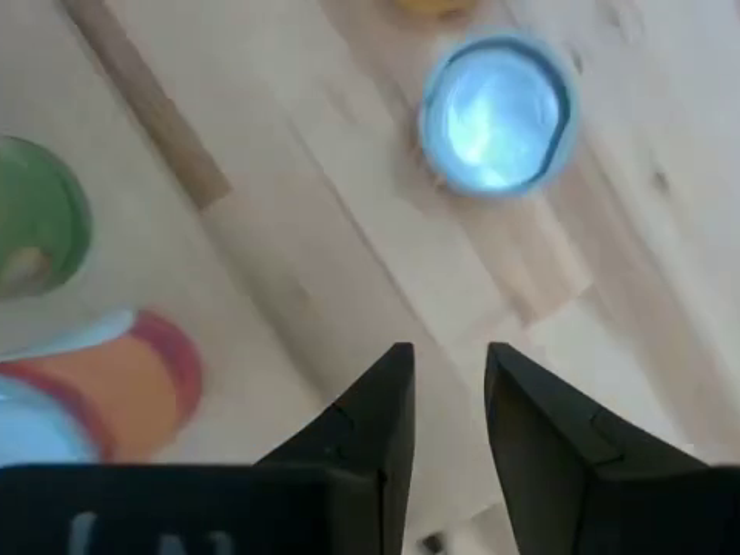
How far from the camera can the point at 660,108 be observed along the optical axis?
0.248m

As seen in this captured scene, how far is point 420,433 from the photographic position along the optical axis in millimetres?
280

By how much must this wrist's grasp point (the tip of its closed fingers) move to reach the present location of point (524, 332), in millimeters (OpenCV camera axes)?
(67, 11, 161)

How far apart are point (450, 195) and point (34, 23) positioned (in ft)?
0.639

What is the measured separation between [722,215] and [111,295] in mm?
305

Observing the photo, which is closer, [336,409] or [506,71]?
[336,409]

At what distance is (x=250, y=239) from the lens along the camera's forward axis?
26.8cm

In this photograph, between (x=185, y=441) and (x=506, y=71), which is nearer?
(x=506, y=71)

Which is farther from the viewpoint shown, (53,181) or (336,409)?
(53,181)

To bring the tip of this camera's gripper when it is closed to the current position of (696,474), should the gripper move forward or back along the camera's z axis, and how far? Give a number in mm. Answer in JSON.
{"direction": "back", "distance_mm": 67}

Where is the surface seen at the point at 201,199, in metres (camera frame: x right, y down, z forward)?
(-0.087, -0.040, 0.266)

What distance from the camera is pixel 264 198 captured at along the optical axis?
0.264 m

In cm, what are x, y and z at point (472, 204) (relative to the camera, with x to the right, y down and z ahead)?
(5.4, -3.8, 26.0)

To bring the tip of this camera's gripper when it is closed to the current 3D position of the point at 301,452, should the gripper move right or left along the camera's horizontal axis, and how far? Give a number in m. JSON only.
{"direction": "left", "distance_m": 0.026}

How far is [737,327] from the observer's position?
0.263 m

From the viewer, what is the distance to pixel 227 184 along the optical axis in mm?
264

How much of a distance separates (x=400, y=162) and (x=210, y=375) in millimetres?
138

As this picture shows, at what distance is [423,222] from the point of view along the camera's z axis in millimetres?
262

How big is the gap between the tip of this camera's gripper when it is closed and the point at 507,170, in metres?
0.122

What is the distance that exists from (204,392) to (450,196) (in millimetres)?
153

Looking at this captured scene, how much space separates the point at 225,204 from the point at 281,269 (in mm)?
44

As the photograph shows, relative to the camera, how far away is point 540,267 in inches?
10.37

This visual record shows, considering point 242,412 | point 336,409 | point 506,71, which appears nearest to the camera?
point 336,409

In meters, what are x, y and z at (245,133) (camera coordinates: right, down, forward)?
(-0.062, -0.073, 0.260)

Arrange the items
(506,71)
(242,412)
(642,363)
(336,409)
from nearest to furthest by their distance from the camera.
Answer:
(336,409), (506,71), (242,412), (642,363)

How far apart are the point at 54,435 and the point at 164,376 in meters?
0.050

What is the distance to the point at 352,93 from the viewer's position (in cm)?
25.4
